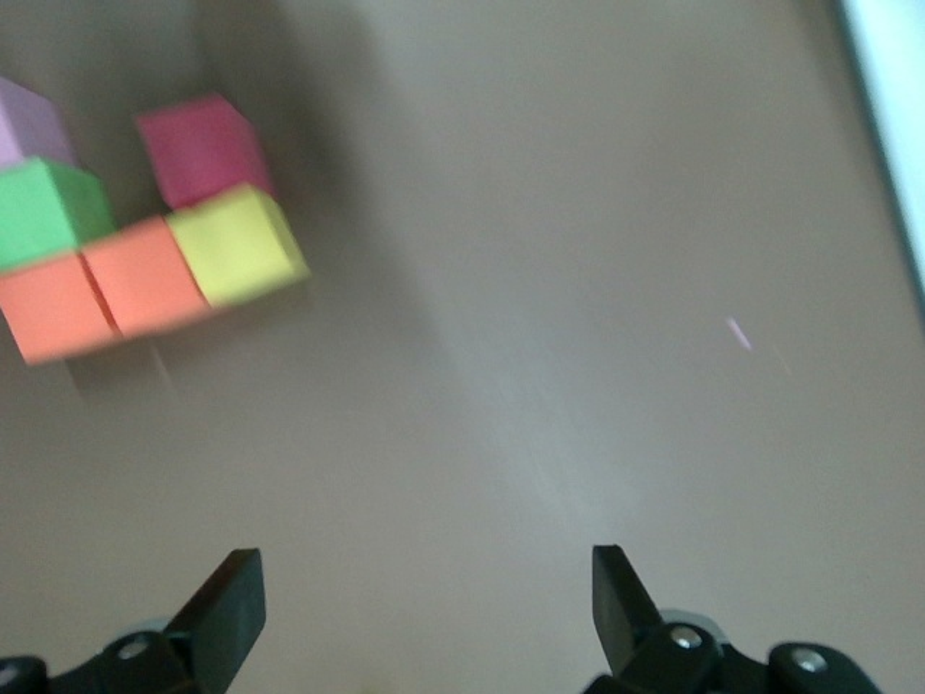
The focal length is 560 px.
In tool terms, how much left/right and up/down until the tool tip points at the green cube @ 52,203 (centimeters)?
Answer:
Go 26.1 centimeters left and 13.2 centimeters up.
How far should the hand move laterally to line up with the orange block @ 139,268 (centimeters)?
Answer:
About 20.5 centimeters left.
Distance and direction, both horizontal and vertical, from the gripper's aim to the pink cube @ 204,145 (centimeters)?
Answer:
16.2 centimeters left and 17.1 centimeters up.
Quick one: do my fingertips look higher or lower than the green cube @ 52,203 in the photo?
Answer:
In the photo, the fingertips appear lower than the green cube @ 52,203.
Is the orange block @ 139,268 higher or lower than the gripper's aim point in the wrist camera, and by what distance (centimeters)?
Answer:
About 8.9 centimeters up.
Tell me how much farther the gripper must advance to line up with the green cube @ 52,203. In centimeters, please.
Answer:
Estimated 22.2 centimeters.
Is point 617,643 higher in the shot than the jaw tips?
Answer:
No.
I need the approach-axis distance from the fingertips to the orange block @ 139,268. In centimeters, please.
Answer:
22.0 centimeters forward.
